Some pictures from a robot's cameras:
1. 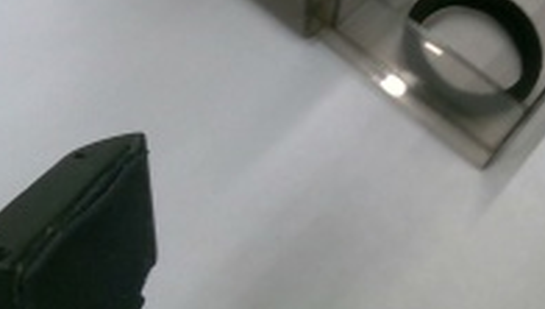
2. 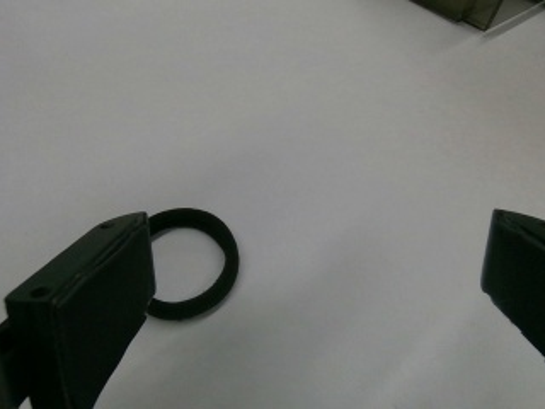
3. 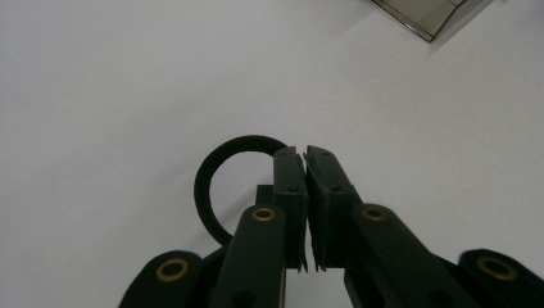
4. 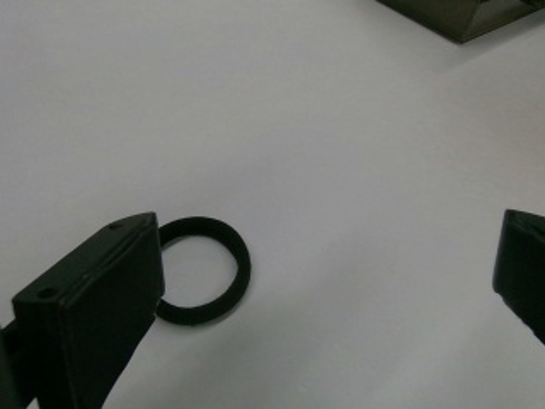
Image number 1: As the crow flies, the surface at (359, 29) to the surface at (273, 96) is 3.4 cm.
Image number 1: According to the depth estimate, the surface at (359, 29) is 18.6 cm from the camera.
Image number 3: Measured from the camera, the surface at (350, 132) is 17.4 cm away.
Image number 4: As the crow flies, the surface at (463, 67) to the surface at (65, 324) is 30.1 cm.
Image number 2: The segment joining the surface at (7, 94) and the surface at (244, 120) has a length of 13.1 cm.
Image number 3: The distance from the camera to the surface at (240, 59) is 19.7 cm.
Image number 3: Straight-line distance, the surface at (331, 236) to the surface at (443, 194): 11.6 cm.
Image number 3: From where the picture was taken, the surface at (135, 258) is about 13.7 cm away.
